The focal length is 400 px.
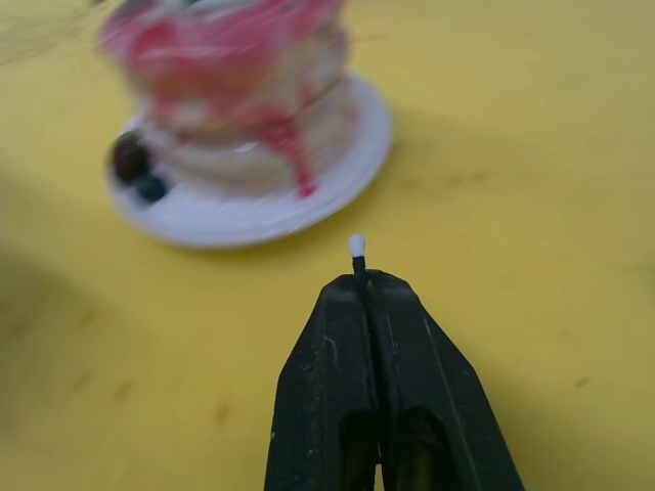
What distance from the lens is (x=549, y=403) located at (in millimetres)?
102

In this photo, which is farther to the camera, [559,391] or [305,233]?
[305,233]

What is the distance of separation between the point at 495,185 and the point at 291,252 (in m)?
0.082

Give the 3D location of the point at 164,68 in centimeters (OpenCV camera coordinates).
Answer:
(-4.8, -5.2, 11.6)

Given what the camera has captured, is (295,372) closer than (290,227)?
Yes

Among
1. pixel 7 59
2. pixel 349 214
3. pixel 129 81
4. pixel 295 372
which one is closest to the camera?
pixel 295 372

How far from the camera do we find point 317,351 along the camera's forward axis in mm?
67

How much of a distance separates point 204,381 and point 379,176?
0.330 feet

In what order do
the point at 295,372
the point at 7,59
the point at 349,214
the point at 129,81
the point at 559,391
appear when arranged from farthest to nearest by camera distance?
the point at 7,59 > the point at 349,214 > the point at 129,81 > the point at 559,391 > the point at 295,372

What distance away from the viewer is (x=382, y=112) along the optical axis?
0.167 metres

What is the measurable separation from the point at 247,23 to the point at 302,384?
0.324 ft

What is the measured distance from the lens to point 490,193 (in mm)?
149

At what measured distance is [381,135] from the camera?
6.13 inches

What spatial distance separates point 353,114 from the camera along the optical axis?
0.156m

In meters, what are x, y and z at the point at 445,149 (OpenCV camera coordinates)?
(0.050, -0.039, 0.167)

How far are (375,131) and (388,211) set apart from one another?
33 millimetres

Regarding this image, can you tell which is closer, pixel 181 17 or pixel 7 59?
pixel 181 17

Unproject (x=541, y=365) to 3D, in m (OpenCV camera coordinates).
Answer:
(0.059, 0.034, 0.108)

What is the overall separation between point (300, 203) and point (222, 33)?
58mm

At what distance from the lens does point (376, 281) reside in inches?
3.44

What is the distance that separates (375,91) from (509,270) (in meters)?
0.100

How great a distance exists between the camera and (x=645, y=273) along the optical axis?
4.75 inches

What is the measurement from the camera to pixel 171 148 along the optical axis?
14.0 cm
